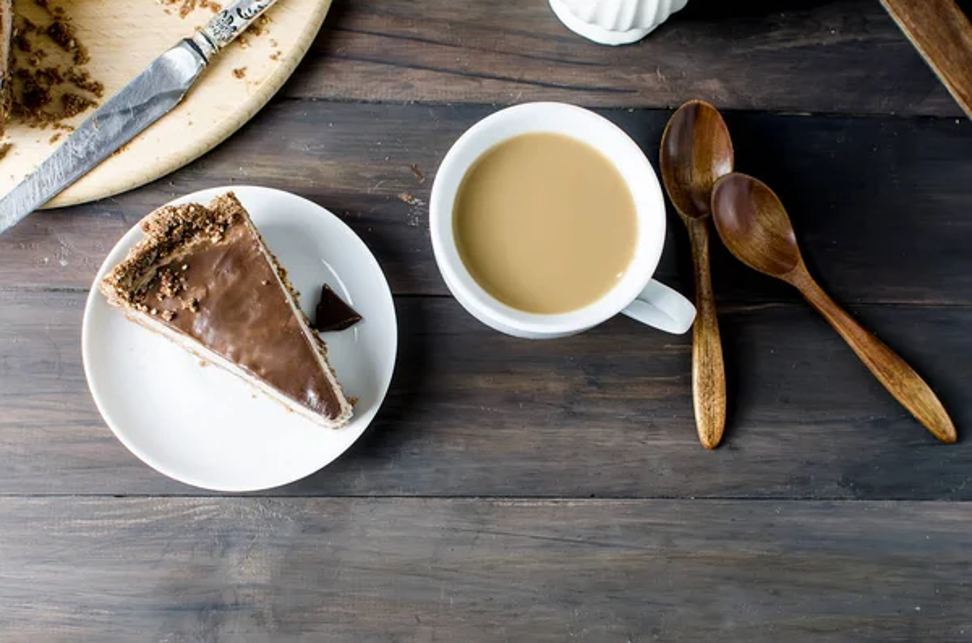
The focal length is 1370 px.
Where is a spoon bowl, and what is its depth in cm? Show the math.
Position in the image: (695, 157)
Edge pixels: (689, 217), (700, 101)
Size in pixels = sqrt((700 - 689)**2 + (217 - 101)**2) = 117 px
Physical size ~ 5.1 cm
Distance = focal length * physical size / size in pixels = 1370 * 5.1 / 117 = 59.7 cm
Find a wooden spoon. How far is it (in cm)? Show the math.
Position in the image: (694, 204)
Edge pixels: (690, 101), (710, 447)
Size in pixels = sqrt((710 - 690)**2 + (447 - 101)**2) = 347 px
Physical size ~ 15.0 cm
Distance = focal length * physical size / size in pixels = 1370 * 15.0 / 347 = 59.2 cm
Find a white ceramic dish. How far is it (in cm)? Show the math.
Position in the image: (224, 404)
Edge pixels: (123, 442), (379, 271)
Size in pixels = sqrt((379 - 123)**2 + (442 - 271)**2) = 308 px
Physical size ~ 12.9 cm
Distance = focal length * physical size / size in pixels = 1370 * 12.9 / 308 = 57.4 cm
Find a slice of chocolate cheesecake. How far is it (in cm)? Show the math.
Position in the image: (227, 303)
Edge pixels: (143, 225), (350, 417)
Size in pixels = sqrt((350 - 143)**2 + (417 - 225)**2) = 282 px
Physical size ~ 11.5 cm
Distance = focal length * physical size / size in pixels = 1370 * 11.5 / 282 = 55.9 cm
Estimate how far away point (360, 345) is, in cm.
58.1
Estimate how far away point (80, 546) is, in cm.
58.4
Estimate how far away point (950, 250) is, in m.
0.615
